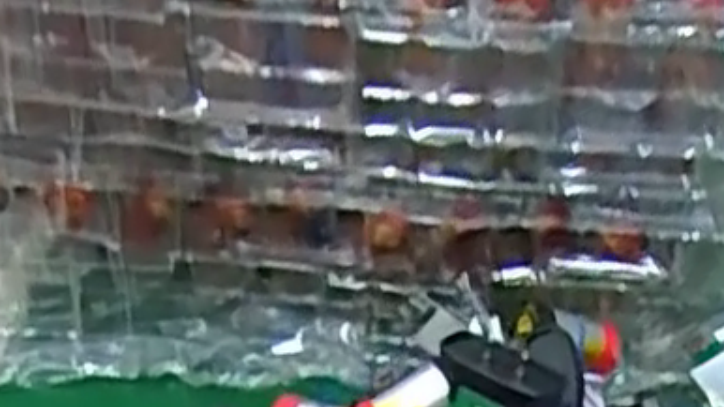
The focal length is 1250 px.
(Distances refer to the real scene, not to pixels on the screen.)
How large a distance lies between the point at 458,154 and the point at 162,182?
0.103 meters

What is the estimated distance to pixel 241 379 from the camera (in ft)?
1.434

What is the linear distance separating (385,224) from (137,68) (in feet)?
0.399

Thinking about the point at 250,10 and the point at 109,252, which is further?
the point at 109,252

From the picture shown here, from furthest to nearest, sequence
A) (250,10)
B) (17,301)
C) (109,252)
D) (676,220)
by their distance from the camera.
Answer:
(17,301) > (109,252) > (676,220) > (250,10)

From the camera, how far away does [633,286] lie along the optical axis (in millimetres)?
404

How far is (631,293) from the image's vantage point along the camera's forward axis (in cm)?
40.5

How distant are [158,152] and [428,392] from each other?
116 mm

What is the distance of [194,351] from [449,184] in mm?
121

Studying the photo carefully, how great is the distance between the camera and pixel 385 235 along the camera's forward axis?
44.5 centimetres

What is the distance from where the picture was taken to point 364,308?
42.5 cm

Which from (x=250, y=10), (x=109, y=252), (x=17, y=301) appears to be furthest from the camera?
(x=17, y=301)

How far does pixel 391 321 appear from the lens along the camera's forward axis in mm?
427

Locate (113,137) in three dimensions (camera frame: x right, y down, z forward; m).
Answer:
(-0.073, -0.019, 0.369)

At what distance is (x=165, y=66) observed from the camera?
1.153 feet

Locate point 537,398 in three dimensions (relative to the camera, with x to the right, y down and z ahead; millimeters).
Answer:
(43, 47, 302)

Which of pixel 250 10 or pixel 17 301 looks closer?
pixel 250 10

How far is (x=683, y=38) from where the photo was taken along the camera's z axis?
1.068 feet

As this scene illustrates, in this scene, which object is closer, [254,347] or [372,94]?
[372,94]

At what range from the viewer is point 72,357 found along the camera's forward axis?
44.0cm

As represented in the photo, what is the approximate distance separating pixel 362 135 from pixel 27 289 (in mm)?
166

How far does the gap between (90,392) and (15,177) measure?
78 mm

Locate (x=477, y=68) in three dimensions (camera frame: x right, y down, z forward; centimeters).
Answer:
(3.1, -3.6, 33.4)
